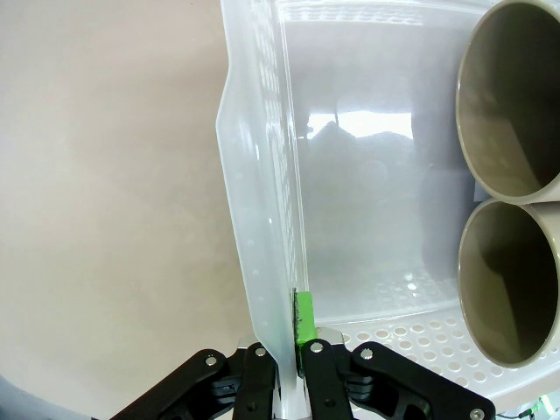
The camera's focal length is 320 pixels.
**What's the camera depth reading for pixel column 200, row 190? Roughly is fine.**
17 cm

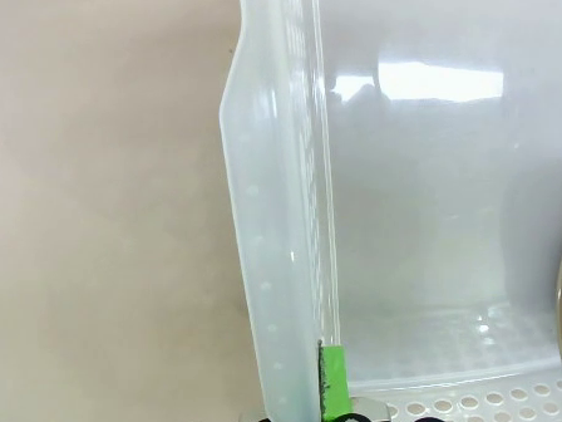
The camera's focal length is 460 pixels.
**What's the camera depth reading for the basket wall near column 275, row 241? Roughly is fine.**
8 cm

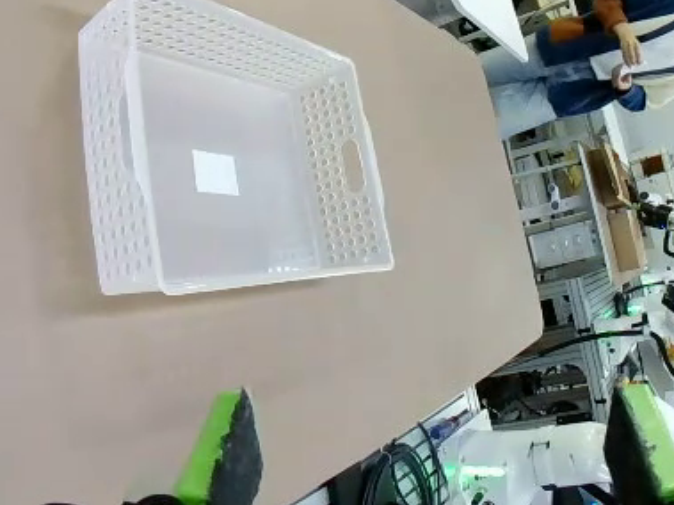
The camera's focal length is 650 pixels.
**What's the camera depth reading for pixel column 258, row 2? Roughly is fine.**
63 cm

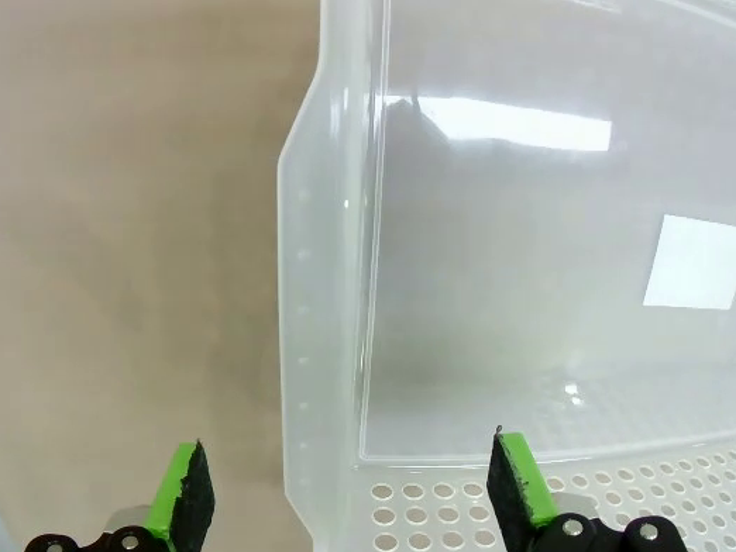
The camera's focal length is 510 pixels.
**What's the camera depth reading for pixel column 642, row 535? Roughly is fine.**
8 cm

